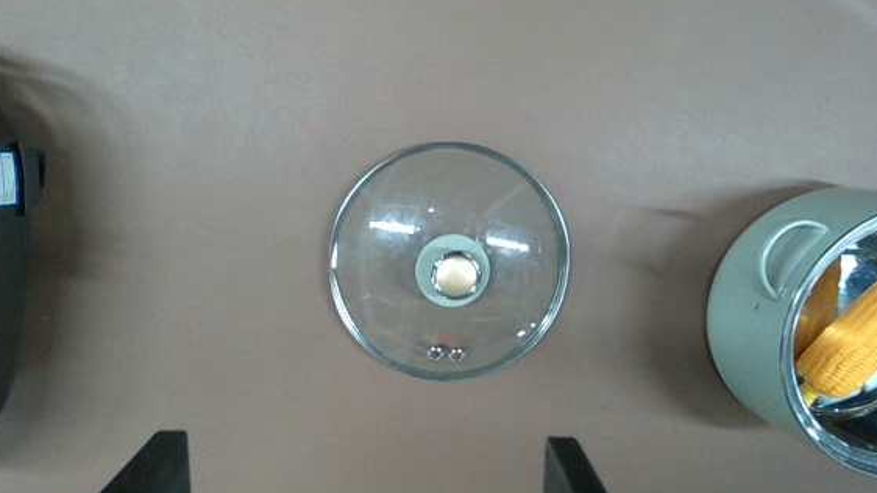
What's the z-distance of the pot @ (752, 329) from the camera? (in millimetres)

530 mm

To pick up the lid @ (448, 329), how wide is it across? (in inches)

9.5 in

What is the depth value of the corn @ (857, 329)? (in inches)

21.1 in

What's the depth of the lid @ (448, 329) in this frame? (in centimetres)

61.5 cm

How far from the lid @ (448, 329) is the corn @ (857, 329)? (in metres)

0.370 m

